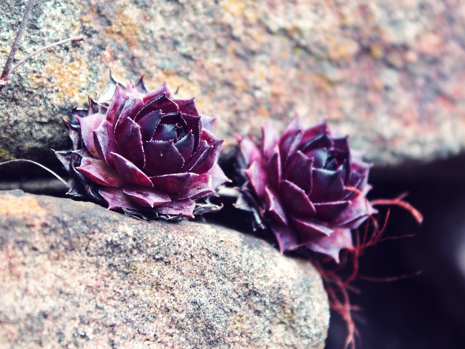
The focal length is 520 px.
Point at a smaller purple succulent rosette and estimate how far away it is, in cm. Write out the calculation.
Location: (143, 154)
Endpoints: (66, 126), (228, 180)
Span in pixels = √((228 − 66)² + (180 − 126)²) = 171 px
True span ≈ 5.2 cm
Distance from the camera = focal length × true span ÷ span in pixels = 520 × 5.2 ÷ 171 = 15.8 cm
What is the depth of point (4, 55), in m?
0.166
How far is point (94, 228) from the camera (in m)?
0.147
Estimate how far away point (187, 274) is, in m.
0.158
